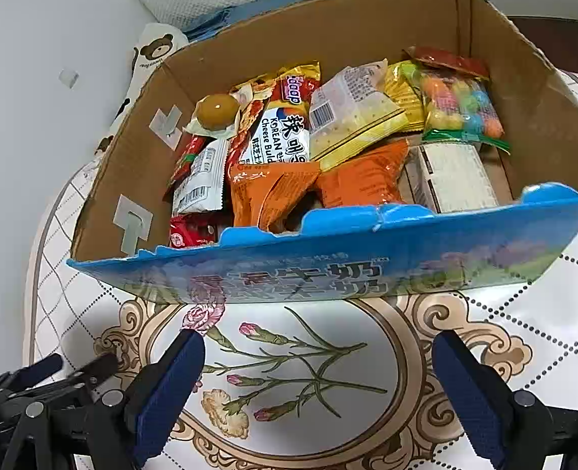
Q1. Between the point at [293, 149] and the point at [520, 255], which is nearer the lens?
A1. The point at [520, 255]

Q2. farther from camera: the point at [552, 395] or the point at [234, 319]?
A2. The point at [234, 319]

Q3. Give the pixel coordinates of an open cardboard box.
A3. [546, 102]

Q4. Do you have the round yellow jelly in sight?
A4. Yes

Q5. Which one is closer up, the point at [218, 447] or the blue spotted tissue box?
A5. Blue spotted tissue box not found

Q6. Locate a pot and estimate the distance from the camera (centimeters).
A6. Not in this picture

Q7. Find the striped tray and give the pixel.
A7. No striped tray visible

